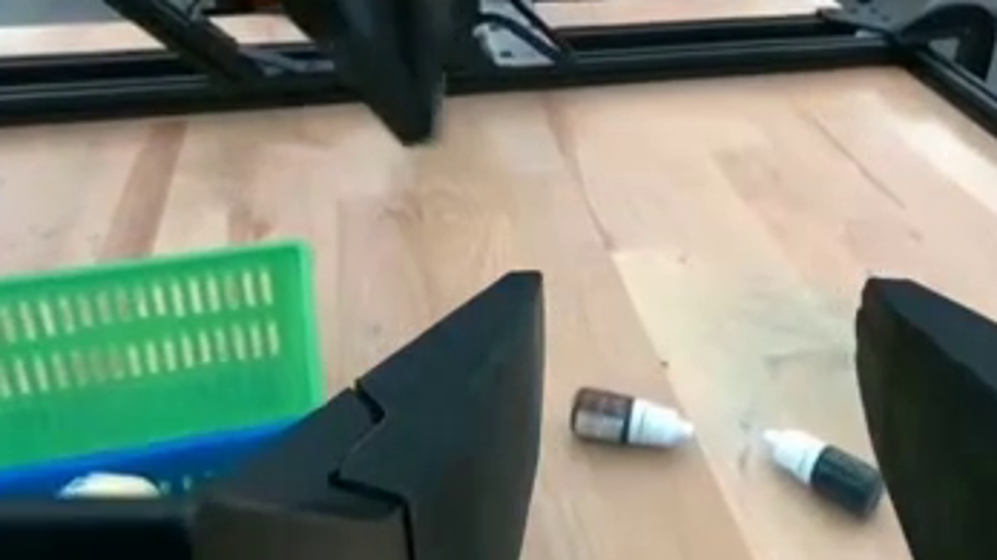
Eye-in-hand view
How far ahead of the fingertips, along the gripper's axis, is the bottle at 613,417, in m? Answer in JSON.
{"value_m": 0.219}
